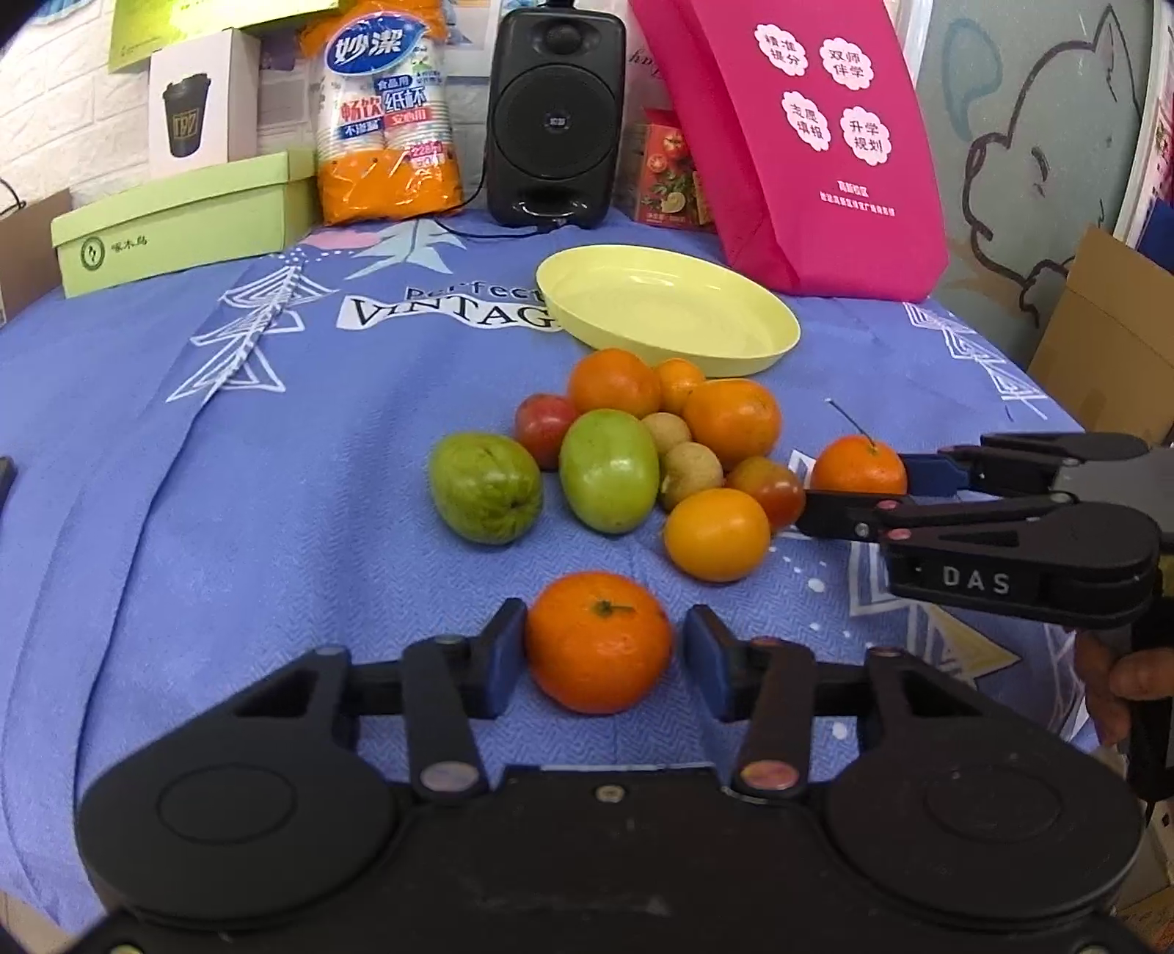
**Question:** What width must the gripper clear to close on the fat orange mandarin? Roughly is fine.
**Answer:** 4 centimetres.

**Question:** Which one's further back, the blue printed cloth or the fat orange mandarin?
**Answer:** The blue printed cloth.

